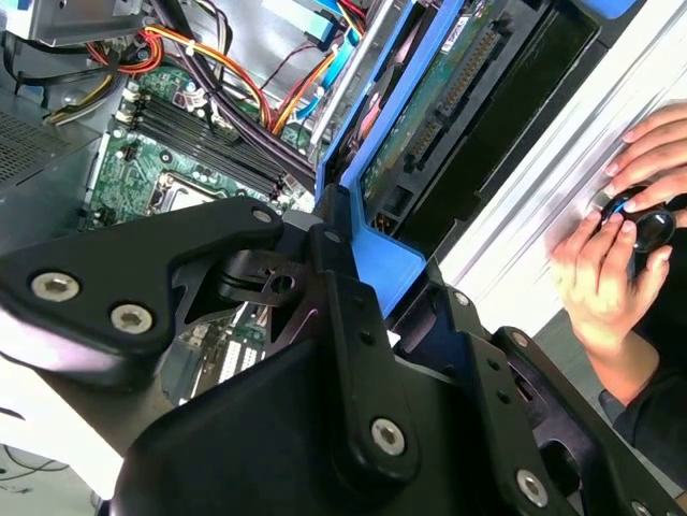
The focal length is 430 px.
What's farther from the viewpoint: the point at (594, 498) or the black knob at pixel (646, 228)?
=> black knob at pixel (646, 228)
For the log: distance between the point at (300, 449) and the black knob at pixel (646, 228)? [centimeters]
=> 44.6
distance camera the point at (88, 435)
[centimeters]
=> 6.2
Which is closer: the point at (171, 174), the point at (312, 182)?
=> point at (312, 182)
What's the camera depth reading for the point at (300, 449)? [centimeters]
=> 6.4
So how far is the point at (171, 174) from the point at (232, 148)? [centimeters]
=> 6.4
